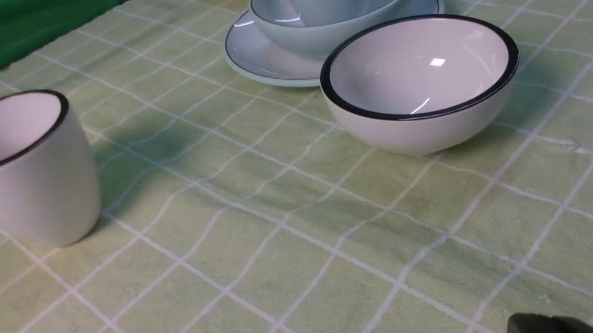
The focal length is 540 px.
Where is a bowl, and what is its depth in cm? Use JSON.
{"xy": [417, 75], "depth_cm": 35.1}
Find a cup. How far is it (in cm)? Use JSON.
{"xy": [27, 183], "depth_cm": 28.3}
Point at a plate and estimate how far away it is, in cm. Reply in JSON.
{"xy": [260, 60], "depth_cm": 43.4}
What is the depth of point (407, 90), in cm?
34.9
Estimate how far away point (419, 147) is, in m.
0.297
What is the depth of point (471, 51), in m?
0.335
